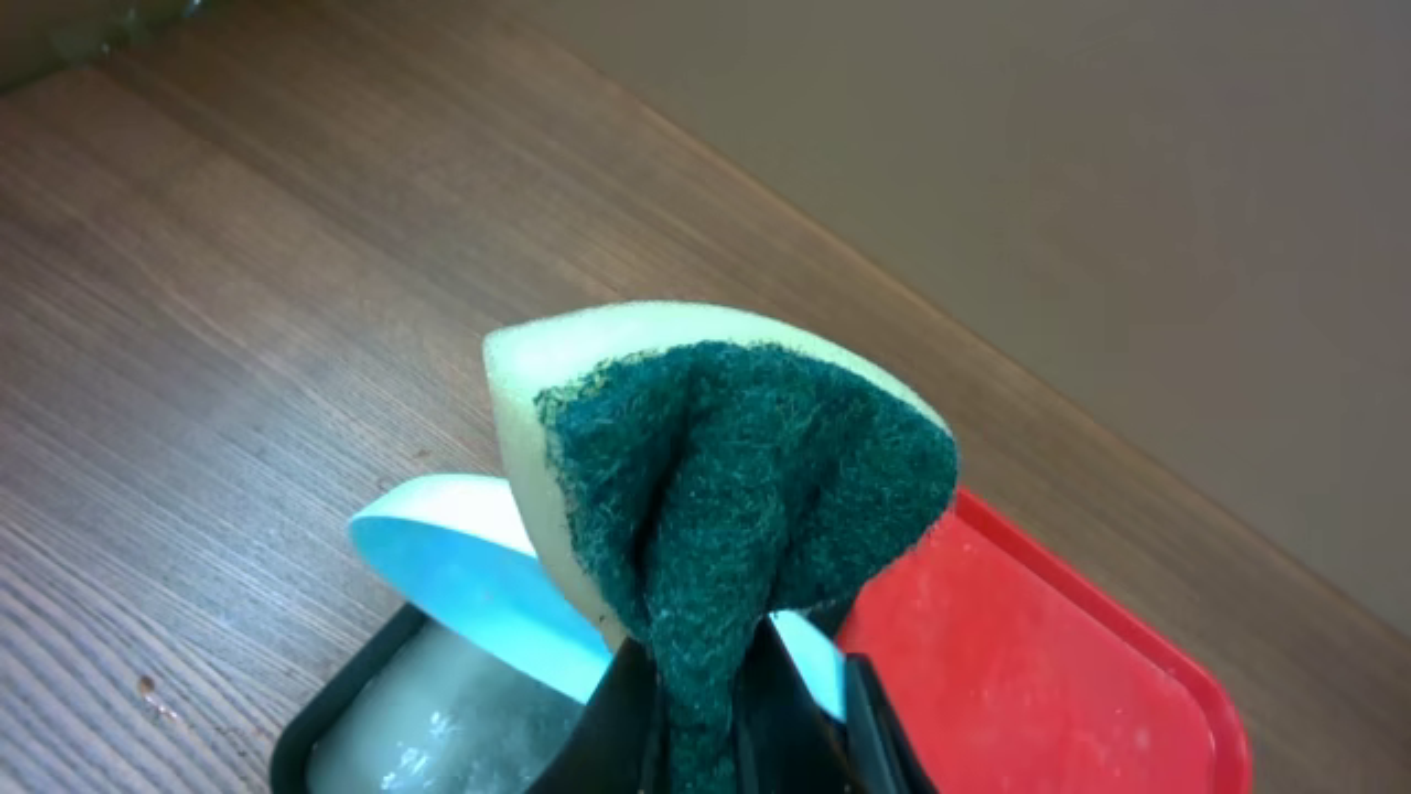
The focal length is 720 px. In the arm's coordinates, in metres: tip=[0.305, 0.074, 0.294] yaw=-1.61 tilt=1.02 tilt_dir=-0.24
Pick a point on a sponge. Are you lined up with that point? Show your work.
Sponge: pixel (741, 473)
Going straight down, the gripper lands at: (698, 651)
Error right in the picture: about -0.005 m, after correcting for the viewing angle (in raw pixels, the point is right of the landing spot)
Error up in the picture: about 0.013 m
Picture right, in the arm's axes = (cos(yaw), sin(yaw)) = (cos(-1.61), sin(-1.61)) = (-0.039, -0.999)
Picture up, in the arm's axes = (-sin(yaw), cos(yaw)) = (0.999, -0.039)
Move = error right * picture right + error up * picture up = -0.005 * (-0.039, -0.999) + 0.013 * (0.999, -0.039) = (0.013, 0.004) m
Goal = tip + move = (0.305, 0.074) + (0.013, 0.004) = (0.318, 0.078) m
Distance to move = sqrt(0.013^2 + 0.004^2) = 0.014 m
Lined up (within 0.02 m)? 0.014 < 0.02, so yes
